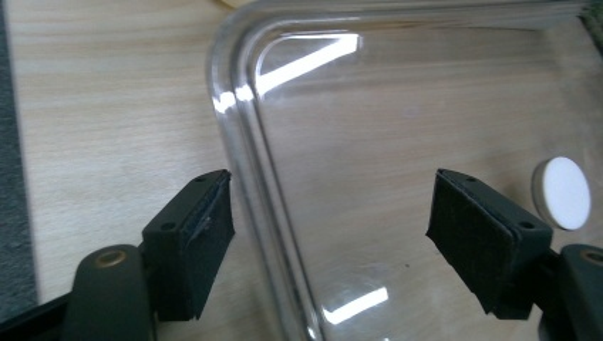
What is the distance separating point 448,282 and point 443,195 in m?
0.062

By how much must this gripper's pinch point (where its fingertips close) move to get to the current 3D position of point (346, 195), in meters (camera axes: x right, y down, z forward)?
(0.008, 0.003, 0.012)

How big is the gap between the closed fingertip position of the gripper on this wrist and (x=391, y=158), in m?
0.043

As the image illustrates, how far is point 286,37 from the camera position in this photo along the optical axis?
0.448 ft

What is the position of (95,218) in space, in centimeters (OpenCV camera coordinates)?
(-6.1, 1.4, 9.0)

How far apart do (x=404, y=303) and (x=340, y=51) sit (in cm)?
11.4

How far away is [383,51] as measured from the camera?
15.9 cm

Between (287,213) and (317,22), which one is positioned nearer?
(287,213)

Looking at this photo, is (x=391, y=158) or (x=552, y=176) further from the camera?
(x=552, y=176)

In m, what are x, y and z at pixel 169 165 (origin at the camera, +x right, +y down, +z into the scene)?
(-0.044, -0.002, 0.102)

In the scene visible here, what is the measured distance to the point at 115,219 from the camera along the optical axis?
92 millimetres

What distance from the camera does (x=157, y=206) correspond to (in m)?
0.097

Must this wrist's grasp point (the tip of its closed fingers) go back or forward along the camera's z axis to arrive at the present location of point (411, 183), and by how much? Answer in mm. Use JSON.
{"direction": "forward", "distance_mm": 27}

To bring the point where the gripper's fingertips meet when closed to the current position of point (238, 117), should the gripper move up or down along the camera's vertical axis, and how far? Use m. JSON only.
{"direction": "up", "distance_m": 0.027}

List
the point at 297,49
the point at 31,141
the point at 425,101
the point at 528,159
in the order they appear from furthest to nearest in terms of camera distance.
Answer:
the point at 528,159 → the point at 425,101 → the point at 297,49 → the point at 31,141

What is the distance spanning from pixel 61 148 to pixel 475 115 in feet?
0.631

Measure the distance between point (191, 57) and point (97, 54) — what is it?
30 mm

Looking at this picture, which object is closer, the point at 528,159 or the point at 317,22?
the point at 317,22

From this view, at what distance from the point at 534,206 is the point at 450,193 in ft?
0.409

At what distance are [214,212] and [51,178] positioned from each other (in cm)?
5.3

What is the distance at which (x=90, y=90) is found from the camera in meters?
0.099

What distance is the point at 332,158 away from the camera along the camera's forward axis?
12.8 cm

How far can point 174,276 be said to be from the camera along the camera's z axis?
62mm

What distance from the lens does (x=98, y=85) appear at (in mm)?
100

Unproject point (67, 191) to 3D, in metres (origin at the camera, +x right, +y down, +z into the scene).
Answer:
(-0.068, 0.006, 0.089)

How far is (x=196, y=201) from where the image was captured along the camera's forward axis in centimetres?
7.1

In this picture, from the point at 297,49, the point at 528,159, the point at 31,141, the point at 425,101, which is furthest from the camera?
the point at 528,159
